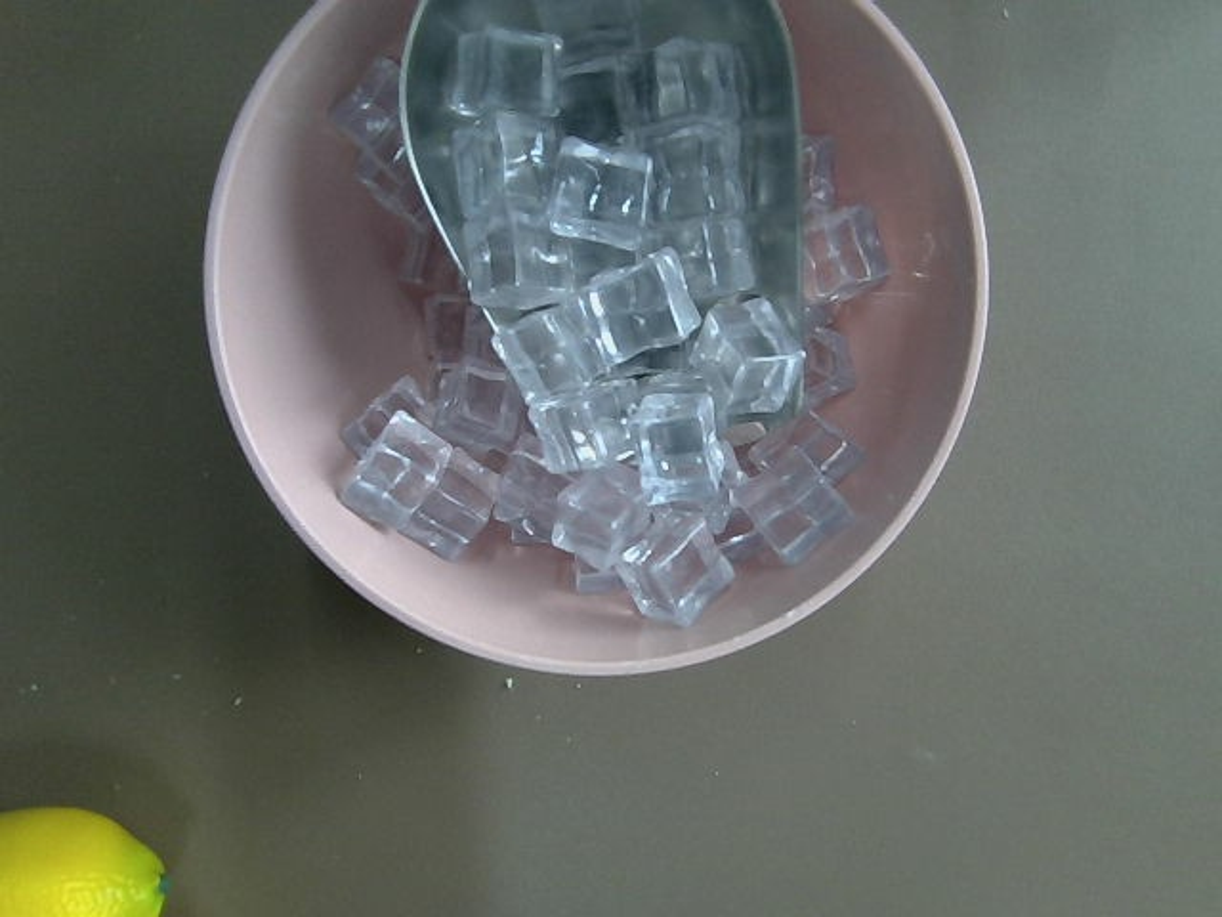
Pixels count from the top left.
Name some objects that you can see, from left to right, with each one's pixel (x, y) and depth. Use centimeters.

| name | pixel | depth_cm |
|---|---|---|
| yellow lemon | [54, 862] | 28.1 |
| pink bowl | [308, 316] | 26.2 |
| clear ice cube | [400, 469] | 25.7 |
| clear ice cube | [403, 394] | 27.7 |
| clear ice cube | [478, 405] | 26.6 |
| clear ice cube | [493, 67] | 22.9 |
| clear ice cube | [503, 159] | 23.2 |
| clear ice cube | [514, 260] | 23.5 |
| clear ice cube | [548, 352] | 23.7 |
| clear ice cube | [585, 428] | 24.0 |
| clear ice cube | [600, 193] | 23.0 |
| clear ice cube | [602, 512] | 24.5 |
| clear ice cube | [629, 312] | 23.1 |
| clear ice cube | [676, 570] | 24.9 |
| clear ice cube | [680, 457] | 23.6 |
| clear ice cube | [695, 167] | 23.6 |
| clear ice cube | [747, 346] | 23.5 |
| metal scoop | [757, 29] | 21.7 |
| clear ice cube | [793, 505] | 25.1 |
| clear ice cube | [844, 253] | 27.1 |

